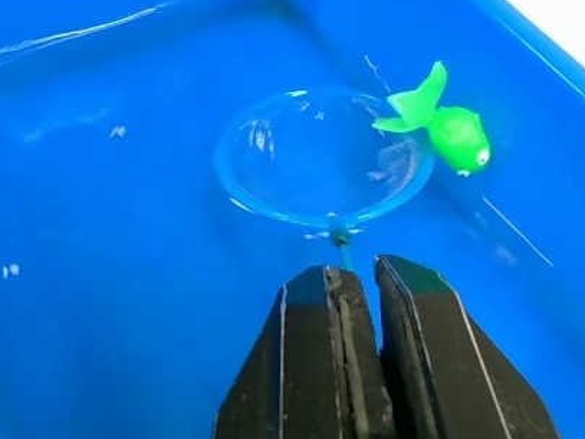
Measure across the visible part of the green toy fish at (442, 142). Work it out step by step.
Actual size: about 3.3 cm
Opposite edges: (406, 93), (465, 174)
Apparent size = sqrt((465 - 406)^2 + (174 - 93)^2) = 100 px
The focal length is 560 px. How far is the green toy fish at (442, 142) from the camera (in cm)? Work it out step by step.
Distance from the camera = focal length * actual size / apparent size = 560 * 3.3 / 100 = 18.5 cm
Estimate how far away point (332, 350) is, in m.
0.07
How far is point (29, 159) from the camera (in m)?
0.20
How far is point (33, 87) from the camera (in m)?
0.22
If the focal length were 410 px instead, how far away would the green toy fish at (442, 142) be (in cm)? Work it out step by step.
Distance from the camera = focal length * actual size / apparent size = 410 * 3.3 / 100 = 13.5 cm
